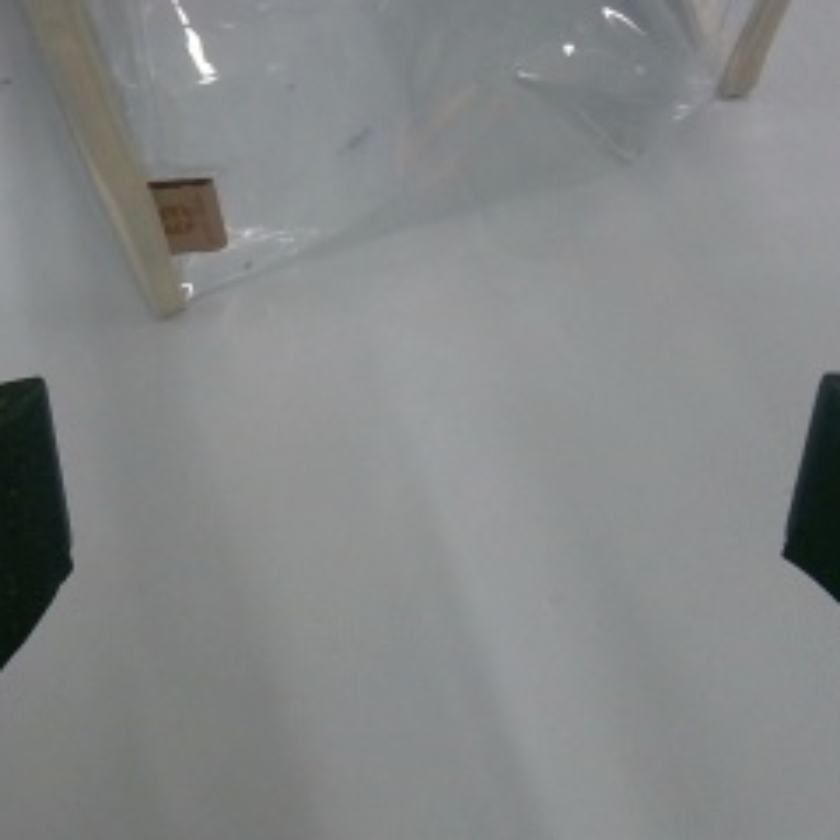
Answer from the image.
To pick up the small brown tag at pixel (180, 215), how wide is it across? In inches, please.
0.6 in or so.

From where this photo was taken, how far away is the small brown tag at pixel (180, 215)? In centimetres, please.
Close to 21.6 cm.

